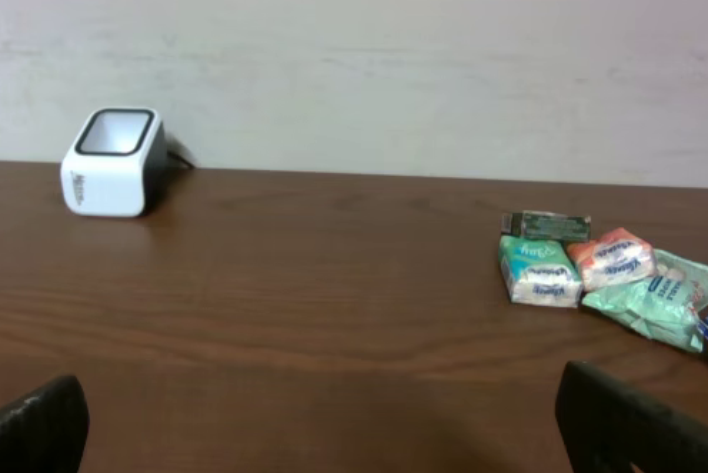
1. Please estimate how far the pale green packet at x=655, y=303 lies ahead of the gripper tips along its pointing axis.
22.7 centimeters.
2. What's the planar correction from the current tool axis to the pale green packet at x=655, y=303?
26.0 centimeters to the right, then 11.5 centimeters down.
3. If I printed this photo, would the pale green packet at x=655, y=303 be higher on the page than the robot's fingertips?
Yes.
